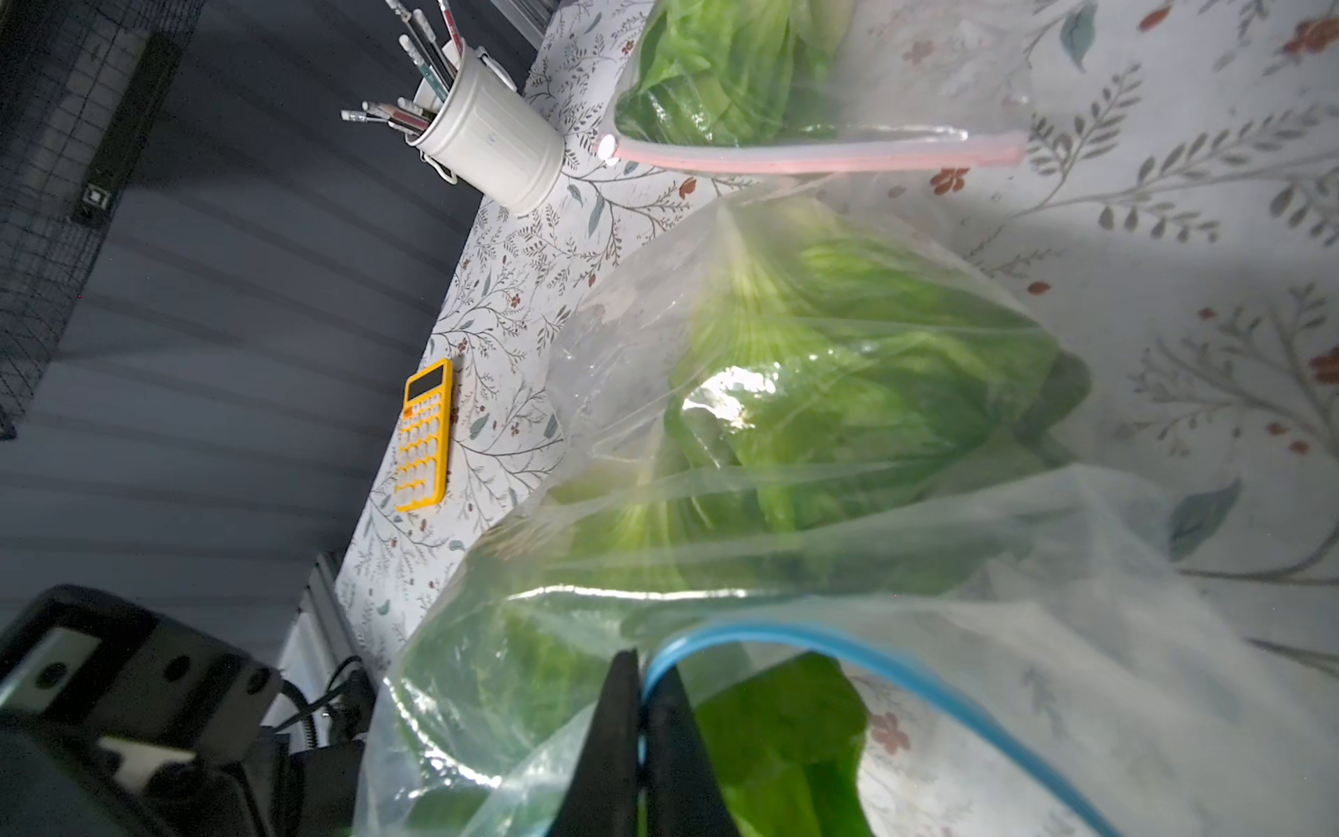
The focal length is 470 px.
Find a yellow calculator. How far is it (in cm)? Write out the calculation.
Position in the image: (425, 423)
Edges: (418, 507), (427, 367)
Apparent size = sqrt((427 - 418)^2 + (507 - 367)^2) = 140 px
True size: about 13.8 cm
Depth = focal length * true size / apparent size = 470 * 13.8 / 140 = 46.3 cm
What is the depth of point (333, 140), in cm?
51.6
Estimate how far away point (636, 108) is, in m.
0.27
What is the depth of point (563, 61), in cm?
51.4
